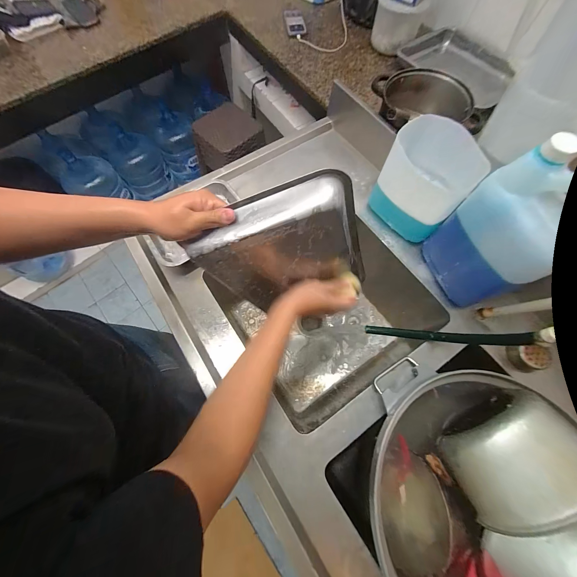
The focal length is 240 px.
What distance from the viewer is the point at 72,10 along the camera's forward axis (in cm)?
108.4

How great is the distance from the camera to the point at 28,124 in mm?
1054

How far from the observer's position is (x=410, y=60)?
0.889 m

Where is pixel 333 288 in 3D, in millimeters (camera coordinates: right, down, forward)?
(87, 0, 466)

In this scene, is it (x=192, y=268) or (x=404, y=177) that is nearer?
(x=404, y=177)

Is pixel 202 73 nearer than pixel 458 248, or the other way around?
pixel 458 248

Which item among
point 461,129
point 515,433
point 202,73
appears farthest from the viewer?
point 202,73

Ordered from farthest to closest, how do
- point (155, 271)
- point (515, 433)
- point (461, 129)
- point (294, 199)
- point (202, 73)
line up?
point (202, 73)
point (155, 271)
point (461, 129)
point (515, 433)
point (294, 199)

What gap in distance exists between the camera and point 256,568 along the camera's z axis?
1076mm

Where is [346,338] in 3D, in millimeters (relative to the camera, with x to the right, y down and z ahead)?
(205, 177, 859)

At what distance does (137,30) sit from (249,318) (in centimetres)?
127.4

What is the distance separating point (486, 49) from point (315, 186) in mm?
1112

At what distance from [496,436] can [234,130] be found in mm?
1458

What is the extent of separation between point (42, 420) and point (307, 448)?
421 millimetres

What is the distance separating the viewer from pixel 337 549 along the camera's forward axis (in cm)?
43.4

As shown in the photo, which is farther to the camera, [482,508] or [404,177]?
[404,177]

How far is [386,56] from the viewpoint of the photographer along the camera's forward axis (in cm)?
88.3

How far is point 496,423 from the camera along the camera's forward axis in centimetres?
39.5

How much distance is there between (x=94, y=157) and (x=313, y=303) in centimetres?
160.0

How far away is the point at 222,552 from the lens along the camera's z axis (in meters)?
1.101

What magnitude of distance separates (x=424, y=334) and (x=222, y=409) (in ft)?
1.548

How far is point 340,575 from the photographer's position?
16.63 inches

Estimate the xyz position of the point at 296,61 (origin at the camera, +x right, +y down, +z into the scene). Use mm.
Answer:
(28, -847, 908)
